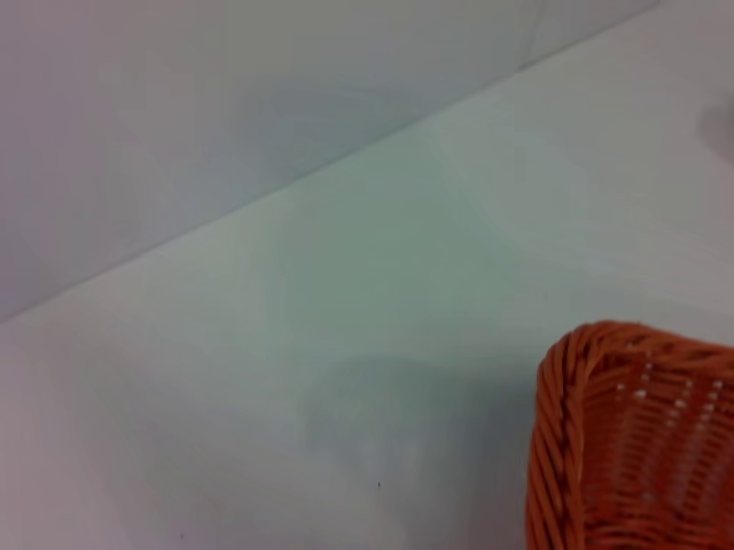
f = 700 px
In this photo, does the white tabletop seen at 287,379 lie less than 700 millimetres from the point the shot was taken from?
Yes.
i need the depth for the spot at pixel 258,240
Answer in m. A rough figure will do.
0.38
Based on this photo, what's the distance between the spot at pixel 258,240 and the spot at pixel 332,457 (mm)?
132
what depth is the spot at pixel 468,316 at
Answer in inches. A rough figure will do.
14
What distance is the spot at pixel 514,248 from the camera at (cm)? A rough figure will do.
39
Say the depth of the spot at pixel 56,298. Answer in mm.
342
